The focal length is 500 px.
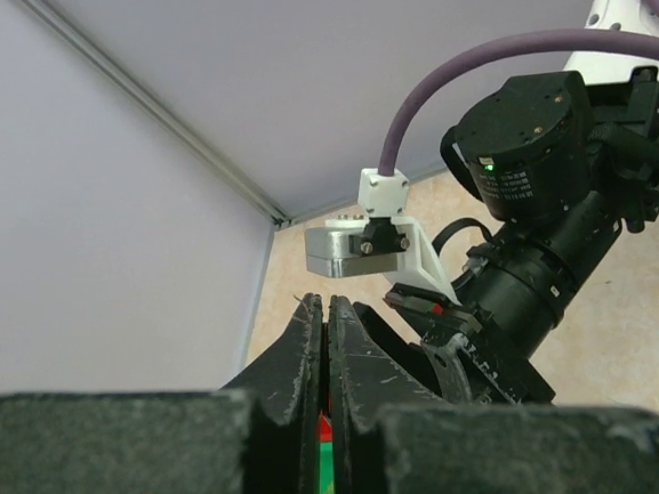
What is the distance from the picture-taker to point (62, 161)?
0.76 metres

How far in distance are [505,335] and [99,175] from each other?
0.75m

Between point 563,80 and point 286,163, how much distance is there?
80.8 cm

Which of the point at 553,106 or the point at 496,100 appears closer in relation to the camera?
the point at 553,106

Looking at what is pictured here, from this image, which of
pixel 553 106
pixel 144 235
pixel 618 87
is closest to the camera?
pixel 553 106

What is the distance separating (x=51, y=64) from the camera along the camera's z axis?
78.4cm

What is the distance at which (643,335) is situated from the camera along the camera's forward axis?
0.55m

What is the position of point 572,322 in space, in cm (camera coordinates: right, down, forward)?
(30.0, 9.3, 60.9)

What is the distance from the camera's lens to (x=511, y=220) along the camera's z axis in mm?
270

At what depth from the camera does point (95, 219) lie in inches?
30.82

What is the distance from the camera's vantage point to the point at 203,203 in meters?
0.98

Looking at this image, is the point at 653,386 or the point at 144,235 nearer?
the point at 653,386

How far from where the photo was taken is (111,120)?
0.85 meters

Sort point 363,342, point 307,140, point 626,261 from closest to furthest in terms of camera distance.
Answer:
1. point 363,342
2. point 626,261
3. point 307,140

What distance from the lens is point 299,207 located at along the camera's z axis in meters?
1.12

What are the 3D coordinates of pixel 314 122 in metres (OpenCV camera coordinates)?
(-0.028, -0.232, 0.920)

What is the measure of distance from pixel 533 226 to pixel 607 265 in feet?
1.41

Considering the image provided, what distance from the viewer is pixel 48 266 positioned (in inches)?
27.74

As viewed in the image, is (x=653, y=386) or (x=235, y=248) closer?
(x=653, y=386)

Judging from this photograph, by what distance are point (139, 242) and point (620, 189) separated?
74.2 centimetres

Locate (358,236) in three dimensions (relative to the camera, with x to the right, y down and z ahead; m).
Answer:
(0.013, -0.005, 0.230)

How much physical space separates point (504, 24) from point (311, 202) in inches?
21.07

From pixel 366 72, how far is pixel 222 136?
0.32 metres
